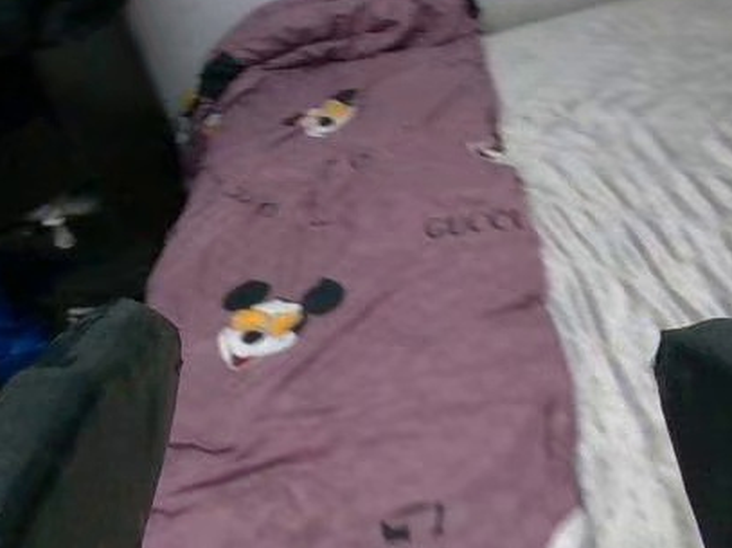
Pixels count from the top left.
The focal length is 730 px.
Let me know the depth of point [142, 428]. Give it in cm. Round it.

approx. 8 cm

How far away from the viewer does point [276, 317] sit? Give it in cm. Round it.

approx. 72 cm

Distance of point [590, 221] from the lens? Give it in cm. Round it.

approx. 74 cm

How long would a straight line from point [142, 428] to point [196, 450] be? Give it in cm. Round it.

approx. 54 cm

distance camera point [241, 81]
Give it in cm. Round it.

approx. 125 cm

Which is closer: point [101, 435], point [412, 99]?

point [101, 435]

From this vantage point, how far off is point [196, 450]? Give it in cm. Round it.

approx. 60 cm

What is the true 3D distance from point [590, 221] to point [276, 317]? Give it in cm. Round it.

approx. 33 cm

